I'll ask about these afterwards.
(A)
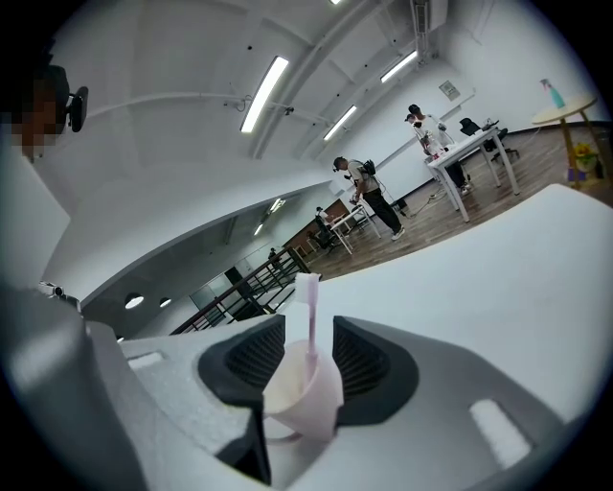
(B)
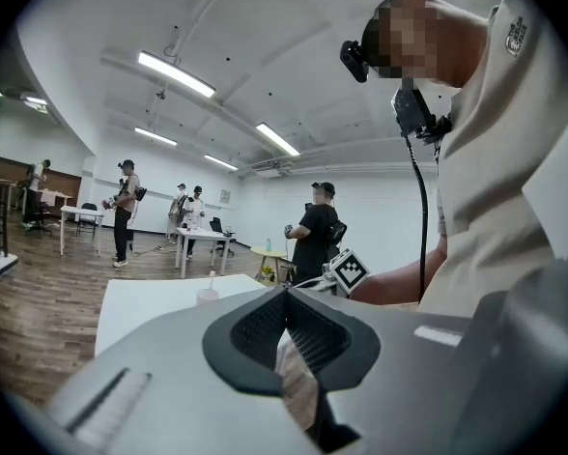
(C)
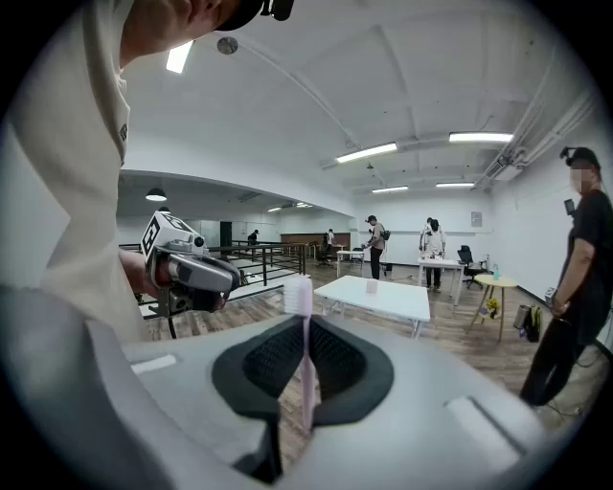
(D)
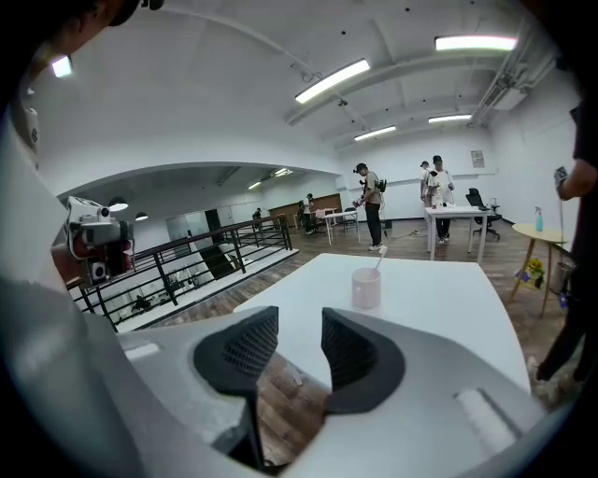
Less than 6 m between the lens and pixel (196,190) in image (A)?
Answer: Yes.
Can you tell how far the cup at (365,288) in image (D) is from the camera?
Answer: 0.34 m, roughly.
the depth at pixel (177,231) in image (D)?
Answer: 4.92 m.
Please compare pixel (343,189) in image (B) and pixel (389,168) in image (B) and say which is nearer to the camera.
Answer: Pixel (389,168) in image (B) is nearer the lens.
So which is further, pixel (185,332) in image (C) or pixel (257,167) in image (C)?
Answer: Pixel (257,167) in image (C), it's more distant.
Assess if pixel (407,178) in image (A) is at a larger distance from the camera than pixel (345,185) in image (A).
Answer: No.
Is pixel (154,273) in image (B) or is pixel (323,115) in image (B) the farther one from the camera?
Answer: Pixel (323,115) in image (B) is farther.
